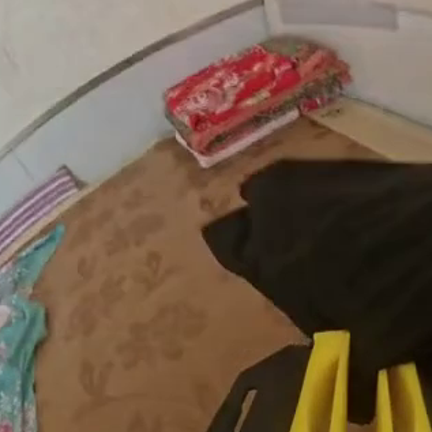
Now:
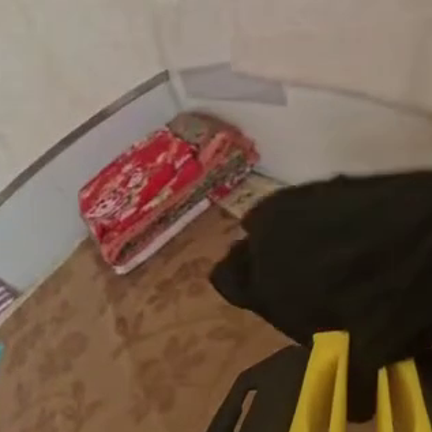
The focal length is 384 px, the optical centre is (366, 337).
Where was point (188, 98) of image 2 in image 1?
[283, 24]
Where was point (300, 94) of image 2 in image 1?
[414, 20]
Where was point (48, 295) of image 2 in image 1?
[118, 185]
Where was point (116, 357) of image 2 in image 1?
[198, 231]
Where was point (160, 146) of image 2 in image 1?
[255, 58]
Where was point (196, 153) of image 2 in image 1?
[296, 65]
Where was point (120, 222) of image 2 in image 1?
[215, 115]
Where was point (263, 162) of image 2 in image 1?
[354, 85]
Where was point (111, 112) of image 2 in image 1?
[203, 26]
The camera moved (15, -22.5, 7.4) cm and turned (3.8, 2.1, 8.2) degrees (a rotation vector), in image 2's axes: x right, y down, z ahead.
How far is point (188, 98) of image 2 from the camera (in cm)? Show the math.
Match in image 1: (283, 24)
Lens distortion: too large to triangulate
Depth by eye ≈ 142.8 cm
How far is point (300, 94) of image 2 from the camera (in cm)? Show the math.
Match in image 1: (414, 20)
Lens distortion: too large to triangulate
Depth by eye ≈ 86.0 cm
